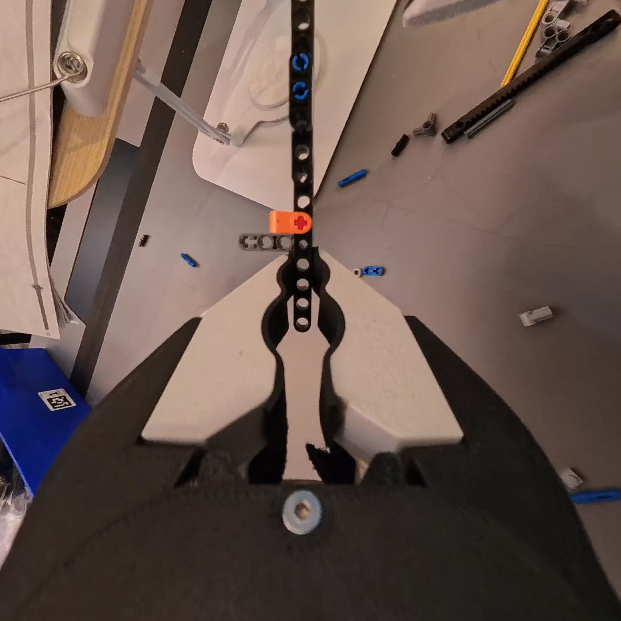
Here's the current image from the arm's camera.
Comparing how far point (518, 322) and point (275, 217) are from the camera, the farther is point (518, 322).
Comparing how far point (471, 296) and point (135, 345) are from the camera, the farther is point (135, 345).
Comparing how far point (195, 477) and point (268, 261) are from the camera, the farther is point (268, 261).
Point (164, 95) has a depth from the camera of 20 cm.
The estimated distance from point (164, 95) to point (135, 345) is 29 cm.
